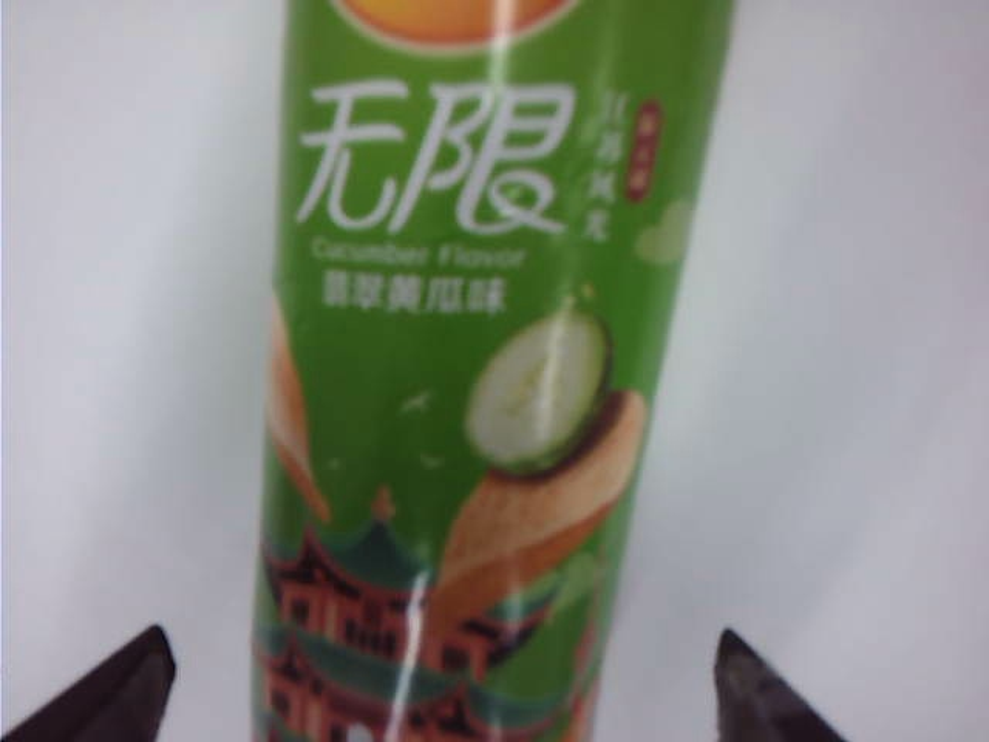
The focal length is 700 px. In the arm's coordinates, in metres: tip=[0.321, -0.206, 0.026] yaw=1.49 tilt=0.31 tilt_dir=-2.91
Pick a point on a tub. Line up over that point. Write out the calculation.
Tub: at (465, 356)
Spot straight below the gripper: (450, 620)
Offset right in the picture ≈ 0.002 m
Offset up in the picture ≈ 0.040 m
Picture right, in the arm's axes = (cos(yaw), sin(yaw)) = (cos(1.49), sin(1.49)) = (0.081, 0.997)
Picture up, in the arm's axes = (-sin(yaw), cos(yaw)) = (-0.997, 0.081)
Move = offset right * picture right + offset up * picture up = 0.002 * (0.081, 0.997) + 0.040 * (-0.997, 0.081) = (-0.040, 0.005) m
New position = tip + move = (0.321, -0.206) + (-0.040, 0.005) = (0.281, -0.201) m
Length of the move = sqrt((-0.040)^2 + 0.005^2) = 0.040 m
Already lined up (within 0.02 m)? 0.040 >= 0.02, so no
